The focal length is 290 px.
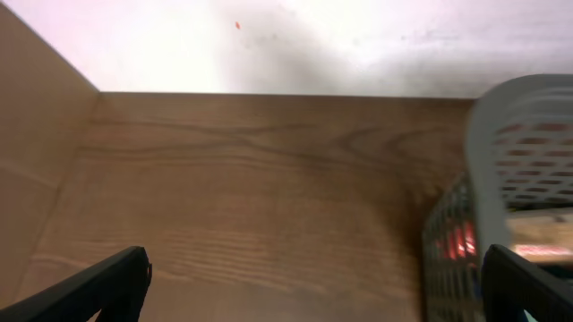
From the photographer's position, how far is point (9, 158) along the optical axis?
45.7 centimetres

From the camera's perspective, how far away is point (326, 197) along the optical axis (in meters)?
0.484

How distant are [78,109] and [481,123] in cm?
67.4

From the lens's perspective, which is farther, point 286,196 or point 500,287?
point 286,196

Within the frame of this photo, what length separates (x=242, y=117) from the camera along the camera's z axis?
564 mm

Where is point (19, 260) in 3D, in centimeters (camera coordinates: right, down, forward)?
(-44.2, 16.3, 47.3)

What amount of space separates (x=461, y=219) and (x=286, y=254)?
0.254m

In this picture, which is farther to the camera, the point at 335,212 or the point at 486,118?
the point at 335,212

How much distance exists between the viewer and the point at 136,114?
1.946 ft

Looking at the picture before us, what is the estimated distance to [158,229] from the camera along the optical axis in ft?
1.603

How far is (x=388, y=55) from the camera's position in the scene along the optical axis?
1.489 feet

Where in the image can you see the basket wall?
(501,179)

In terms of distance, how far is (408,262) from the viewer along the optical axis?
0.432 meters

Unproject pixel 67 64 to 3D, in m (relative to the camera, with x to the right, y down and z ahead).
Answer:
(-0.418, -0.183, 0.544)

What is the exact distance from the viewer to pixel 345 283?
1.406 feet

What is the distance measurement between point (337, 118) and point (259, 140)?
15.1cm

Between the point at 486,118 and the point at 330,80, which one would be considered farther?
the point at 330,80

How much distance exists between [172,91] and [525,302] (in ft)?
2.095
